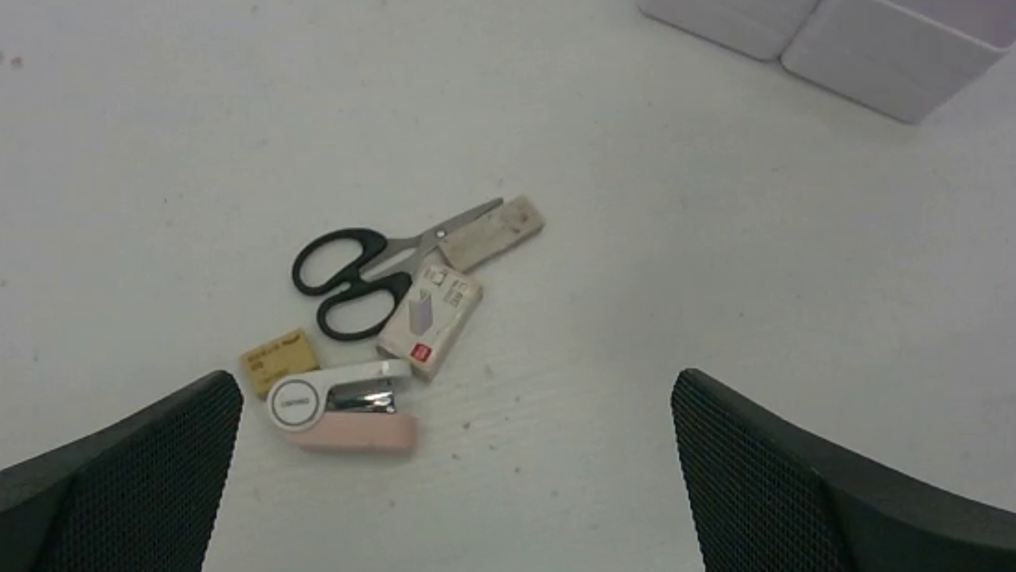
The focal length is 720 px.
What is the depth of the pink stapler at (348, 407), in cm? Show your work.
Physical size ≈ 5.4 cm
Edges: (269, 407), (393, 407)
Size in pixels = 393 - 269 = 124 px
Depth = focal length * physical size / size in pixels = 720 * 5.4 / 124 = 31.4 cm
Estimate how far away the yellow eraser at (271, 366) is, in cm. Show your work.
Physical size ≈ 3.1 cm
Edges: (250, 377), (311, 347)
Size in pixels = sqrt((311 - 250)^2 + (377 - 347)^2) = 68 px
Depth = focal length * physical size / size in pixels = 720 * 3.1 / 68 = 32.8 cm
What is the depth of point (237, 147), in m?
0.388
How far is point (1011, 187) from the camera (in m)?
0.413
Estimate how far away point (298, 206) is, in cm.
37.9
